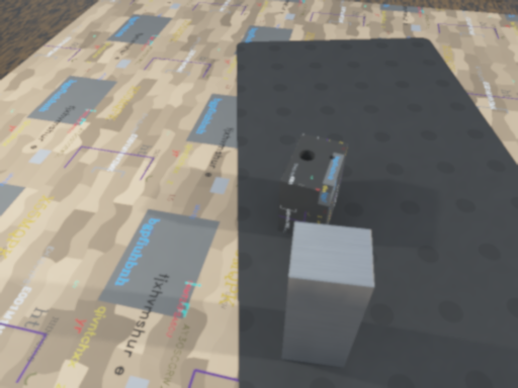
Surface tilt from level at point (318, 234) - 0°
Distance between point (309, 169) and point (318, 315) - 12.6 centimeters
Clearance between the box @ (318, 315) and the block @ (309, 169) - 6.6 centimeters
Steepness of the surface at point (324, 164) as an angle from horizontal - 1°
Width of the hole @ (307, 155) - 1.3 centimeters
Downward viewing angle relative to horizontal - 47°
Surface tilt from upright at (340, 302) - 0°
